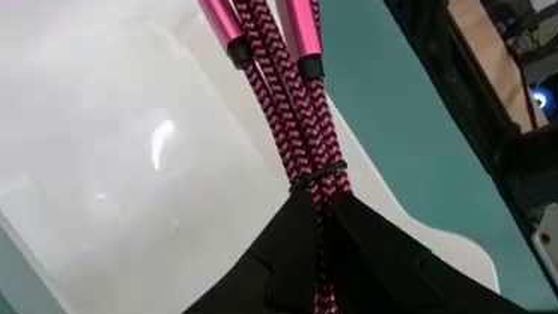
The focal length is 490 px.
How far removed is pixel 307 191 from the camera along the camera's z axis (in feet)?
0.330

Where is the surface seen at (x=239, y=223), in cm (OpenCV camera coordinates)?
(-1.8, 3.0, 22.4)

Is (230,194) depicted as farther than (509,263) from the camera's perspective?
No

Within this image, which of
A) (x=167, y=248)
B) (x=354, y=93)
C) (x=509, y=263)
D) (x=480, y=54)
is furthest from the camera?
(x=480, y=54)

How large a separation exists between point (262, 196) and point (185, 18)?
0.294 feet

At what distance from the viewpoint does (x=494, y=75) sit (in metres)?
0.408

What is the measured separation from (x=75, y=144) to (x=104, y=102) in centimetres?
2.2

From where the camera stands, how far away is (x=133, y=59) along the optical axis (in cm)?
21.4

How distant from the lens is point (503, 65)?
445 millimetres

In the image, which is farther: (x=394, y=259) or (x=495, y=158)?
(x=495, y=158)

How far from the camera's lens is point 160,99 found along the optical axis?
217 mm

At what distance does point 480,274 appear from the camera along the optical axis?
0.639 ft

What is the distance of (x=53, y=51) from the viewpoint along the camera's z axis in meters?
0.195

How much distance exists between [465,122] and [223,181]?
19.6 cm

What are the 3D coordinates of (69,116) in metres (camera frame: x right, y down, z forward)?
(-0.083, -0.016, 0.193)

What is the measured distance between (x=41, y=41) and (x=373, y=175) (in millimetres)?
144

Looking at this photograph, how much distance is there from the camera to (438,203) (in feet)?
0.999

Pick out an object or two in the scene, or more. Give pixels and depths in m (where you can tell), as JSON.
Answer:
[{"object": "pink-red cable", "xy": [263, 11]}, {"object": "white tray", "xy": [32, 93], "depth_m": 0.187}]
